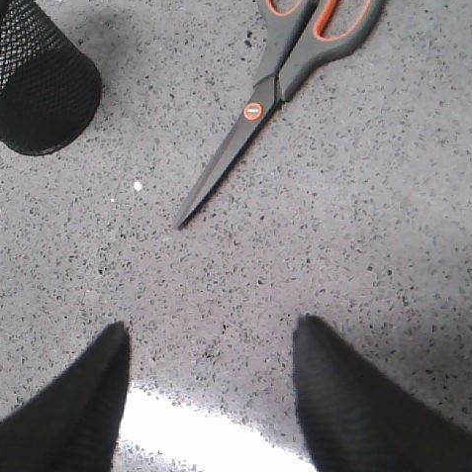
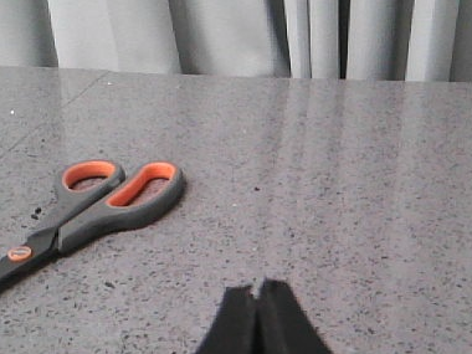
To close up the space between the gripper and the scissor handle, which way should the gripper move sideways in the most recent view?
left
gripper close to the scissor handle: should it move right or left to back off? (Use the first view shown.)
left
